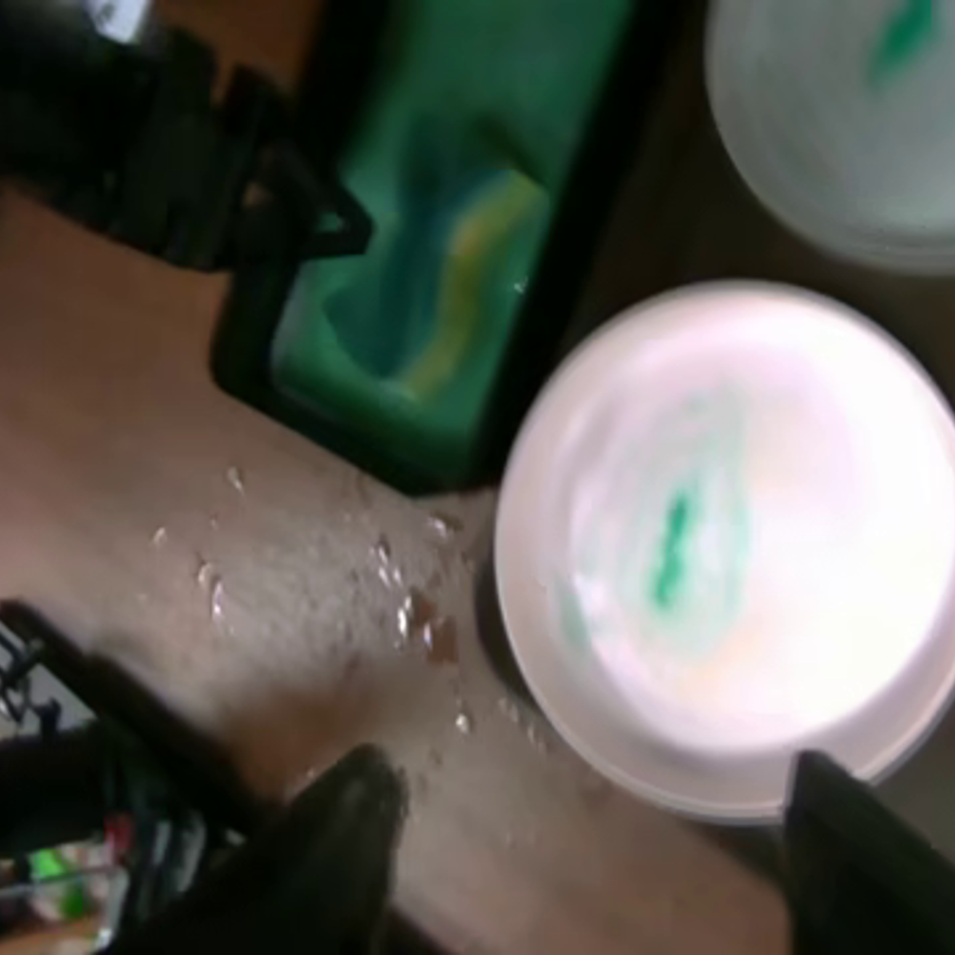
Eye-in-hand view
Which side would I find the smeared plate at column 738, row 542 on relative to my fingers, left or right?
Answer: Right
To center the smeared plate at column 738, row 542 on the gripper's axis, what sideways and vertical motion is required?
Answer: Right 0.057 m / down 0.086 m
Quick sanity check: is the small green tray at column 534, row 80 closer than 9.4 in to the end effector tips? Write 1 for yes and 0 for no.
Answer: 0
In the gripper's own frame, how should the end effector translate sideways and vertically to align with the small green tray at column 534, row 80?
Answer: Left 0.025 m / up 0.072 m
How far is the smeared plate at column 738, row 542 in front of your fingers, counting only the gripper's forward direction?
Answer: 0.212 m
